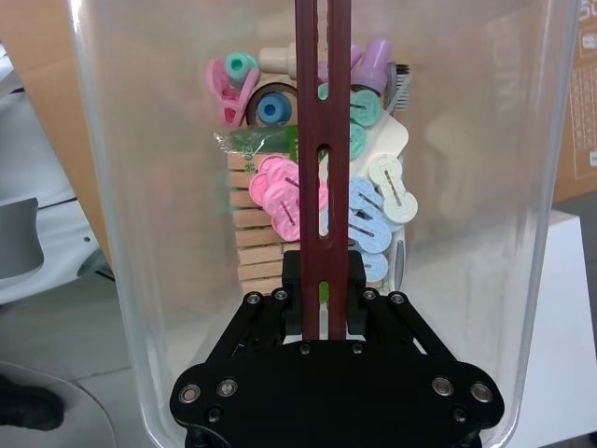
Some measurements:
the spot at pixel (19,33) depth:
364mm
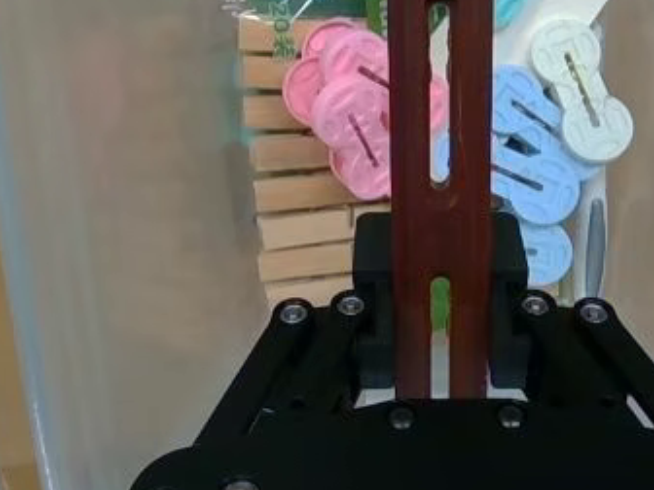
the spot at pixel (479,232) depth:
152mm
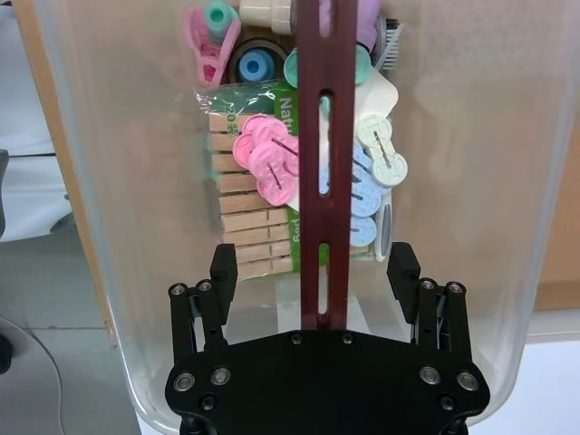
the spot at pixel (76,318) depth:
941mm
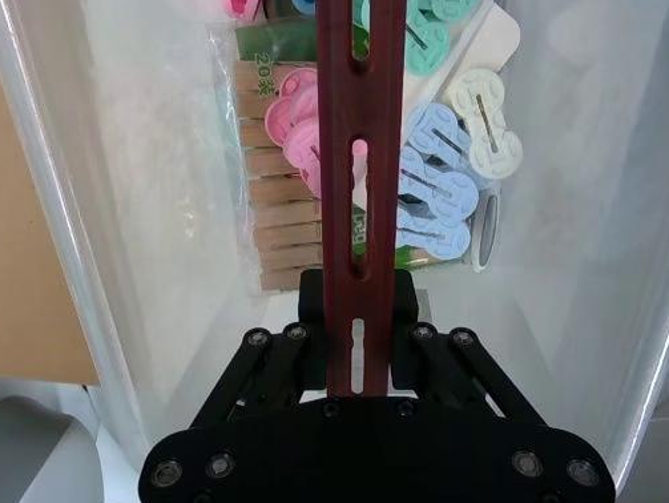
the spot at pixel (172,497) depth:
104mm
